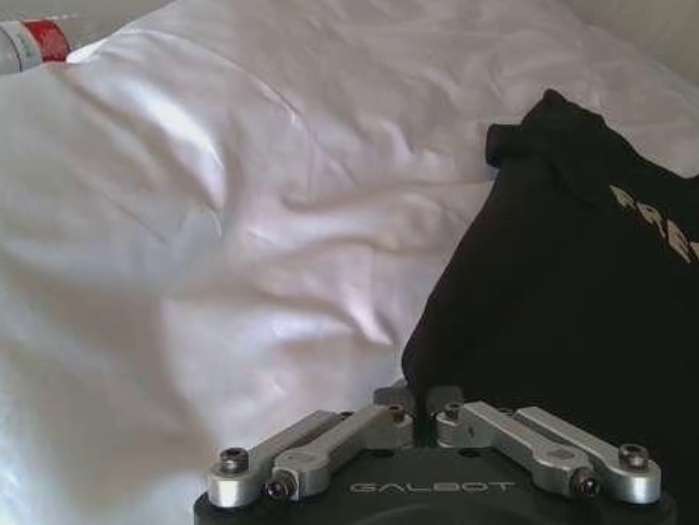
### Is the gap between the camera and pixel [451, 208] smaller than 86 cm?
Yes

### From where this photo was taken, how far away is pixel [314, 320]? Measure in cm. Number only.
34.2

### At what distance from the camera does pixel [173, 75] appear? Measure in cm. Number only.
39.2

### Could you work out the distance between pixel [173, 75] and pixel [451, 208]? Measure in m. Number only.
0.222

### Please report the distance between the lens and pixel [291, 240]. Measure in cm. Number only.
38.5

